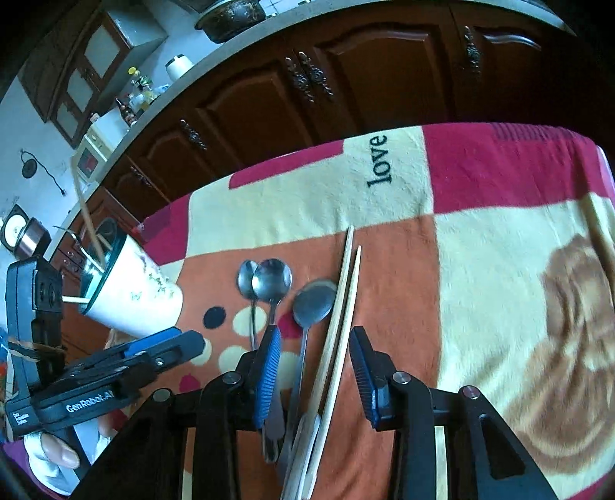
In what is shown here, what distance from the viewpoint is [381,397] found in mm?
72

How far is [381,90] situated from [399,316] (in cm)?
56.3

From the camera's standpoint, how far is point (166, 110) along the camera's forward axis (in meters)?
0.530

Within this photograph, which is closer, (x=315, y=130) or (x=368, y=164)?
(x=368, y=164)

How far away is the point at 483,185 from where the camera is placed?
0.528 ft

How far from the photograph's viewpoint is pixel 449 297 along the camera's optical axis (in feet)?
0.495

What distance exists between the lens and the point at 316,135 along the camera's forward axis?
59.1 centimetres

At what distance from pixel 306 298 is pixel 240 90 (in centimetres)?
62.1

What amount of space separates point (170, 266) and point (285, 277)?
25.0 centimetres

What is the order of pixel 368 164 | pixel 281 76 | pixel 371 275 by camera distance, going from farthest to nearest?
pixel 281 76 > pixel 368 164 > pixel 371 275

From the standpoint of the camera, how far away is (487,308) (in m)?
0.133

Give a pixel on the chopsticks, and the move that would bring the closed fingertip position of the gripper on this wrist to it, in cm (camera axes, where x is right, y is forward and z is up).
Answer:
(332, 328), offset (1.6, 4.2, -0.4)

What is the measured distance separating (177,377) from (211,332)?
71mm

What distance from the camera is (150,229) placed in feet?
1.357

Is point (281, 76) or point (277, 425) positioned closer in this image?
point (277, 425)

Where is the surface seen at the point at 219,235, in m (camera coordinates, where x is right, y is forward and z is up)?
(-0.122, 0.303, 0.051)

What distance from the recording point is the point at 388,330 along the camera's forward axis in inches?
6.31

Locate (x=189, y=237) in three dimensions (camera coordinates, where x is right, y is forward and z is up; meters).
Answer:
(-0.187, 0.334, 0.056)
